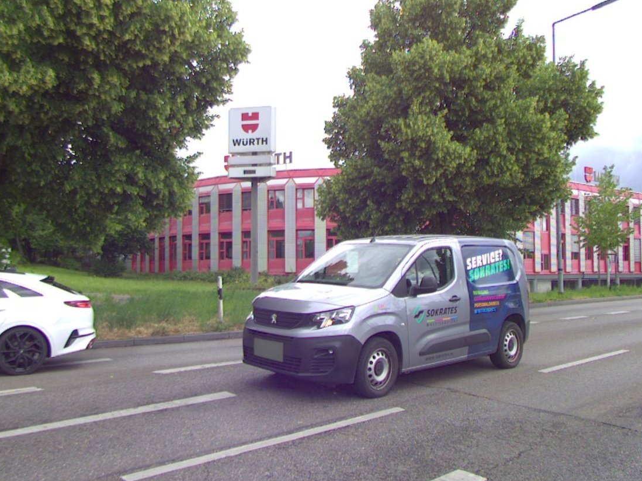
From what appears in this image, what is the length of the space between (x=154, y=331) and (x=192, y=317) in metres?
1.87

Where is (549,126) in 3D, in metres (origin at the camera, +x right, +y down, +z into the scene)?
(6.59, -3.18, 17.37)

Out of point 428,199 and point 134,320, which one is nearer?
point 134,320

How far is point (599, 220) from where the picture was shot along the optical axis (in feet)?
98.6

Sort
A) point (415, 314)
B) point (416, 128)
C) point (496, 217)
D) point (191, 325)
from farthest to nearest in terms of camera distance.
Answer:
point (496, 217), point (416, 128), point (191, 325), point (415, 314)

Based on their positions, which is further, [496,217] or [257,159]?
[257,159]

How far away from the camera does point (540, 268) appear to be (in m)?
43.9

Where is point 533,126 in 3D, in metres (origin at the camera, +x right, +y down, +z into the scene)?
(6.14, -3.16, 17.40)

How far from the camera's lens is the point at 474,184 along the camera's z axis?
1762cm

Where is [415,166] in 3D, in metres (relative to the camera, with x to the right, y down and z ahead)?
(2.69, -2.04, 16.97)

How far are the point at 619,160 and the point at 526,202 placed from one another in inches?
475

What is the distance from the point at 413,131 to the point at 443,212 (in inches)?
217

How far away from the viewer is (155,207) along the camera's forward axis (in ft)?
41.7

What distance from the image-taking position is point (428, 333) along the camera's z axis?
684 cm

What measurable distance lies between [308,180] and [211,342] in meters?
30.1

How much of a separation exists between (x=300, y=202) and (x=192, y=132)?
32.6m

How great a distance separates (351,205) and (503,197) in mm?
6419

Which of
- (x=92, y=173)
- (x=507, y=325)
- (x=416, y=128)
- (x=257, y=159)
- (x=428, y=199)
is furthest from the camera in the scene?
(x=257, y=159)

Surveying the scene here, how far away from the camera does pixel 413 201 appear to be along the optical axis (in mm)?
18044

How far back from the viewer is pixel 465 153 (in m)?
15.9

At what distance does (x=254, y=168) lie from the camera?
2689 cm

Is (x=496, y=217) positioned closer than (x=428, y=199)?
No

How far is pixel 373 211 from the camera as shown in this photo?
61.8ft
